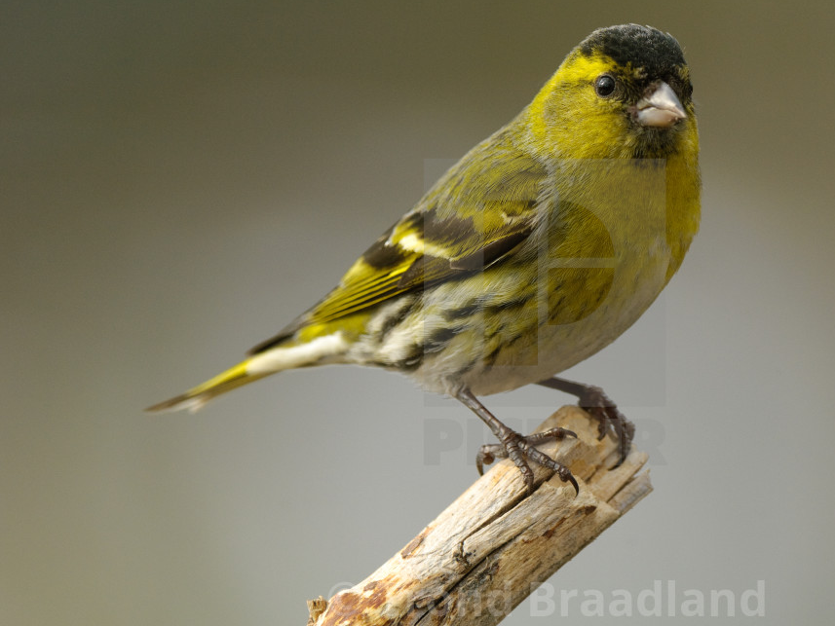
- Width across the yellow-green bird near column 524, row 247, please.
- About 5.7 cm, judging by the image.
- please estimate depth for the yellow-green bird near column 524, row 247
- 20.9 cm.
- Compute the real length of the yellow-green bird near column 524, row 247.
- It measures roughly 10.8 cm.
